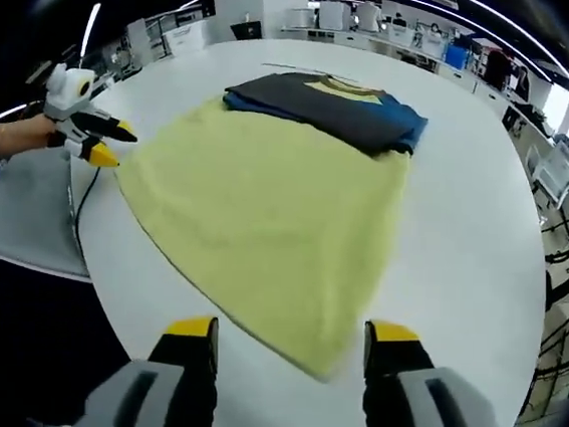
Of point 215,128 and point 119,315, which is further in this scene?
point 215,128

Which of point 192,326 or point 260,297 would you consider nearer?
point 192,326

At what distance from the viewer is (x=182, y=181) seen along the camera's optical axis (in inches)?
8.08

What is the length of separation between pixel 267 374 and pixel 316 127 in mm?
265

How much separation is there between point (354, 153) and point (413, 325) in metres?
0.181

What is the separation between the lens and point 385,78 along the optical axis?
0.428m

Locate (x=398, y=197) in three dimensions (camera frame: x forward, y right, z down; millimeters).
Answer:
(178, 107, -16)

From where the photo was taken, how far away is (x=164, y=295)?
13.5 centimetres

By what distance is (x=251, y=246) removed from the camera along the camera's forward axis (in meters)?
0.157

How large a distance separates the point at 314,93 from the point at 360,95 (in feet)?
0.286

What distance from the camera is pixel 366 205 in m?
0.175

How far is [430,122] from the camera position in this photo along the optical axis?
11.32 inches

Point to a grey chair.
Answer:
[24, 215]

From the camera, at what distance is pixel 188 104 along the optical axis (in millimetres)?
344

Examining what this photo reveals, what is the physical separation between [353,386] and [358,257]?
92mm

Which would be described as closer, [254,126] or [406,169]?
[406,169]

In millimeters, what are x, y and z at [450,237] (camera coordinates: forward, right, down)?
(152, 154, 21)

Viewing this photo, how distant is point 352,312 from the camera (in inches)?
4.87
